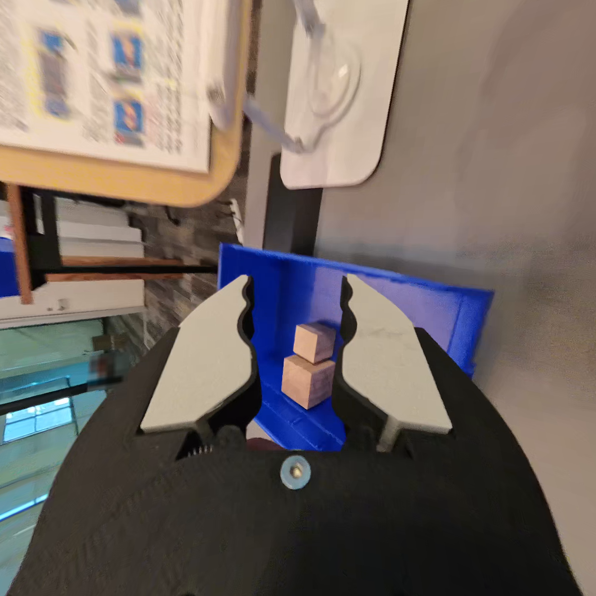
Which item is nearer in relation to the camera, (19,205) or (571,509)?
(571,509)

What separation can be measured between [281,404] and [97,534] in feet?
1.021

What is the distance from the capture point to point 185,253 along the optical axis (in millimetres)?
2467

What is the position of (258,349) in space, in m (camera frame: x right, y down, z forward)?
(-0.066, 0.086, 0.421)

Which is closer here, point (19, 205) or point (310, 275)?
point (310, 275)

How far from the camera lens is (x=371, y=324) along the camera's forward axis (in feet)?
0.302

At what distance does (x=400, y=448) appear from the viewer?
0.199ft

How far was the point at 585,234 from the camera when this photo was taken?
176 mm

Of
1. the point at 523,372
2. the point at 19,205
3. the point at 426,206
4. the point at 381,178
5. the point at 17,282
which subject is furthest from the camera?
the point at 17,282

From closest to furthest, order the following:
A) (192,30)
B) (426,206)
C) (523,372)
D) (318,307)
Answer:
(192,30) → (523,372) → (426,206) → (318,307)

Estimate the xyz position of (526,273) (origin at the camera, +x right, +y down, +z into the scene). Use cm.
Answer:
(18.2, -2.0, 19.9)

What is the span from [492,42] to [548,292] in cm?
20.6

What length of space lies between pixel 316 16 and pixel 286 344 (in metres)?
0.427

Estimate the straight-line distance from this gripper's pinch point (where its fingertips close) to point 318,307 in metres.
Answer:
0.219

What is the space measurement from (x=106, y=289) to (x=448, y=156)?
406.4 cm

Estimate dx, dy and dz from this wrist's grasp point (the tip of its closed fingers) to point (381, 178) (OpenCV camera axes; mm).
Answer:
(93, -122, 135)

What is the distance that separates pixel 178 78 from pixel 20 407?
1.601m

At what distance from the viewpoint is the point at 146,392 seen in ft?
0.223

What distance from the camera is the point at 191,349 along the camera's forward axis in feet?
0.266

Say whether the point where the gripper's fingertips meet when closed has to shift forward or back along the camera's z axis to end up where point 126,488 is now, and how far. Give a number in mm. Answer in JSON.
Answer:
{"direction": "back", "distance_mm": 93}

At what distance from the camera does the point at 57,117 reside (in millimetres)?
195

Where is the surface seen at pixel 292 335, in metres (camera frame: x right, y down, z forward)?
(-0.009, 0.061, 0.402)

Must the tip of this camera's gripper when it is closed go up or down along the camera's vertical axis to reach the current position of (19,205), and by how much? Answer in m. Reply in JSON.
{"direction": "up", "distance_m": 0.347}

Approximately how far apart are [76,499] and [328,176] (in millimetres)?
348

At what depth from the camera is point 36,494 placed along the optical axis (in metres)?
4.335

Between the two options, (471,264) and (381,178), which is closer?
(471,264)

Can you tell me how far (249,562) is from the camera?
3.9cm
